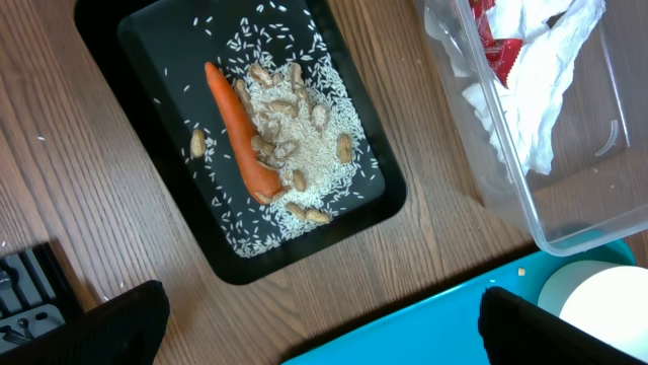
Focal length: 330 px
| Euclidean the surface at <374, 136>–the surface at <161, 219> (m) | 0.22 |
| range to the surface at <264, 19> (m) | 0.30 |
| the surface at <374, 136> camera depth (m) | 0.32 |
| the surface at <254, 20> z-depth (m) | 0.30 |
